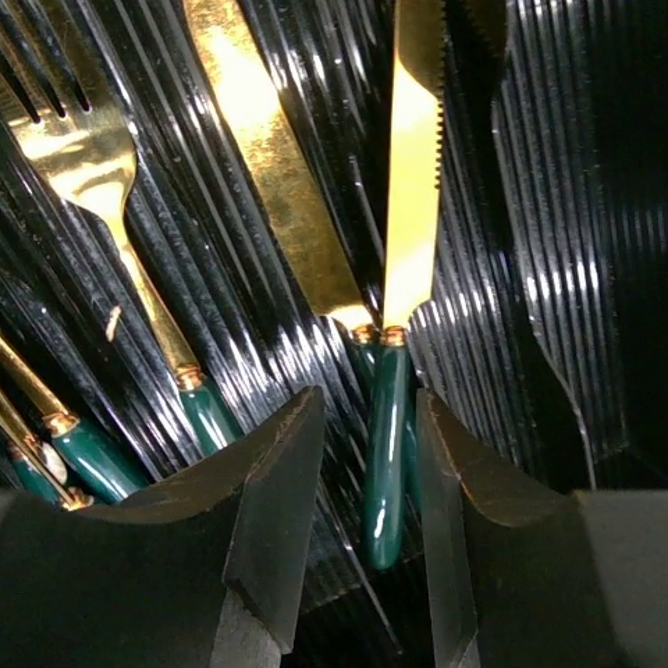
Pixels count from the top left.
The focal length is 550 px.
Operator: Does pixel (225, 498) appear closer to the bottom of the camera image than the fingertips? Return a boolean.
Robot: True.
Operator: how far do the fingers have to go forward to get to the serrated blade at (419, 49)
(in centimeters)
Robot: About 7 centimeters.
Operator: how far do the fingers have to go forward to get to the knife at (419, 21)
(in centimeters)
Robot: About 7 centimeters.
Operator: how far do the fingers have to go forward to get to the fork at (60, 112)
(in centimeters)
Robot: About 4 centimeters.
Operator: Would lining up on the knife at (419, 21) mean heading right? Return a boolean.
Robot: True
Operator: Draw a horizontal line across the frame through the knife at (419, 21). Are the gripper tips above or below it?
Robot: Below.
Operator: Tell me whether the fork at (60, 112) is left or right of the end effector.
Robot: Left.
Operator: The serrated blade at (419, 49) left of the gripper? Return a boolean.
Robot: False
